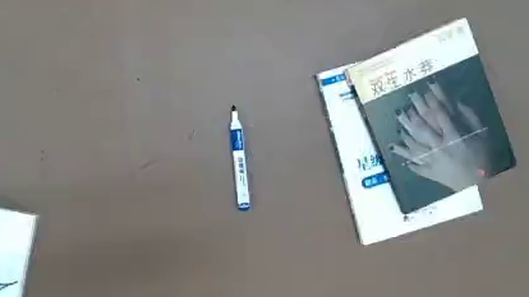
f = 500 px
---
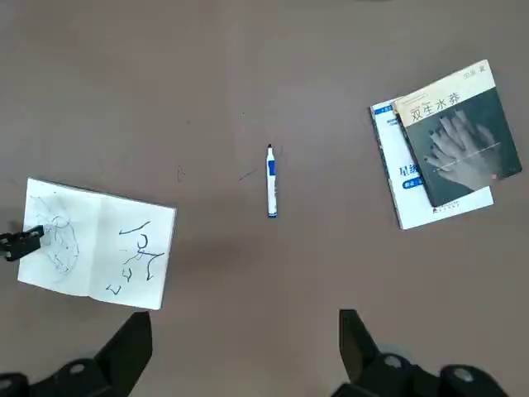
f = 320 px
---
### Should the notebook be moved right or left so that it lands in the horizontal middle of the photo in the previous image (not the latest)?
left

